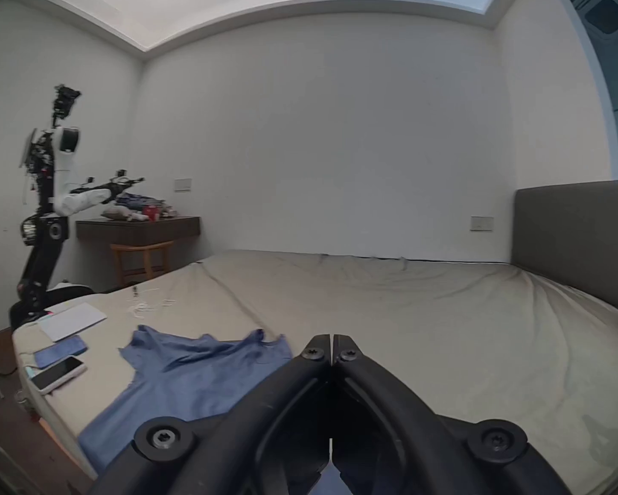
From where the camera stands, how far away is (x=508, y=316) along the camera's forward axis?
58.5 centimetres

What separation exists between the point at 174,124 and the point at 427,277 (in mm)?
2139

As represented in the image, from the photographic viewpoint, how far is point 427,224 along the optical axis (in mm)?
1393

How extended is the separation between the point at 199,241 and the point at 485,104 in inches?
91.01

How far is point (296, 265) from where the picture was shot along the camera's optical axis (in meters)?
1.315

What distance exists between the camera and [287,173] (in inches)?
60.36

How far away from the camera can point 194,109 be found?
1604 mm

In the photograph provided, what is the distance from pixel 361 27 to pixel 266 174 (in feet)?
4.280

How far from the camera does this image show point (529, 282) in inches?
32.98

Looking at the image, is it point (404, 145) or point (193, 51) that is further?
point (193, 51)

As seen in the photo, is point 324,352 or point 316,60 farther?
point 316,60

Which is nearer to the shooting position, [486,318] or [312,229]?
[486,318]

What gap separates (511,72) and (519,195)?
906 mm

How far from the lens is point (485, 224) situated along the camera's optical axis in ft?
4.260

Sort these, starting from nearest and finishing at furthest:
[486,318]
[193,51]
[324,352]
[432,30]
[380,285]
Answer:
[324,352] → [486,318] → [380,285] → [432,30] → [193,51]

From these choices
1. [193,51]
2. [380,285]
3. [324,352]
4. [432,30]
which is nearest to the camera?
[324,352]

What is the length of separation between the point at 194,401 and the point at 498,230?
69.38 inches

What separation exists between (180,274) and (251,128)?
3.535 ft

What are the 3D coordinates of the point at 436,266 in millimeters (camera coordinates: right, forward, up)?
(729, 1265, -117)

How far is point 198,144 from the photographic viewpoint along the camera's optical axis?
5.381 ft

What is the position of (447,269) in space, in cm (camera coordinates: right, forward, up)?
(75.4, 118.7, -12.9)

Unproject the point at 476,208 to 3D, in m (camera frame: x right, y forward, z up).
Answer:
(1.074, 1.298, 0.238)

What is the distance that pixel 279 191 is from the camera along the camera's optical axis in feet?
5.129
